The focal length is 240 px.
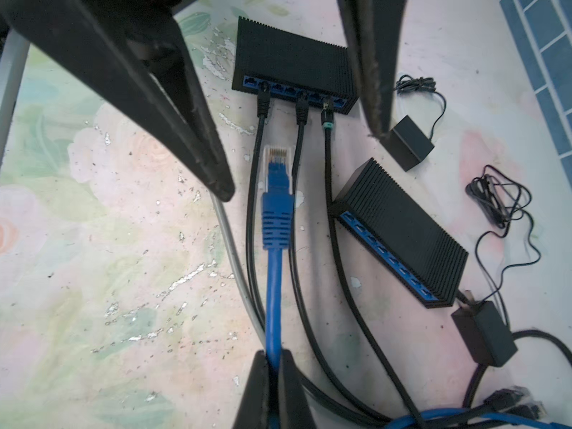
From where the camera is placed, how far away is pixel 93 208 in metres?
0.191

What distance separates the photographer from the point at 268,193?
10.0 cm

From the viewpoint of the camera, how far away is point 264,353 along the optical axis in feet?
0.292

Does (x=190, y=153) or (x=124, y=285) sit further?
(x=124, y=285)

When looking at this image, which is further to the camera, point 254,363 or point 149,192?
point 149,192

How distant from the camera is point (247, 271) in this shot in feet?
0.702

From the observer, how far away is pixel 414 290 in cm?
25.1

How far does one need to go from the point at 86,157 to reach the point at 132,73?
7.41 inches

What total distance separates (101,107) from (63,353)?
195 mm

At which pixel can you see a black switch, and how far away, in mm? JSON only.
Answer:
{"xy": [292, 63], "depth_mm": 269}

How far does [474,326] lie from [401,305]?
0.229 feet

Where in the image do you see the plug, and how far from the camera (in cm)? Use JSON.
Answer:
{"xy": [277, 174], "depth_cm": 10.5}

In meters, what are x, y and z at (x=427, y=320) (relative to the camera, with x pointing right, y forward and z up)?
(0.147, 0.260, -0.104)

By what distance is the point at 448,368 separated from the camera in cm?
25.2

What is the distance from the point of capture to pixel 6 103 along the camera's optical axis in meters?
0.193

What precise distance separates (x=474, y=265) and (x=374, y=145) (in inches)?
7.04

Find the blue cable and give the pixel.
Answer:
[274,290]

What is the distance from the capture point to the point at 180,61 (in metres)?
0.103

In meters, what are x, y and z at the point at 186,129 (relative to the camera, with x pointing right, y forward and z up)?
(-0.035, 0.083, 0.027)

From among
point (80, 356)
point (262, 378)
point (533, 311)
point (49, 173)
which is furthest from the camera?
point (533, 311)
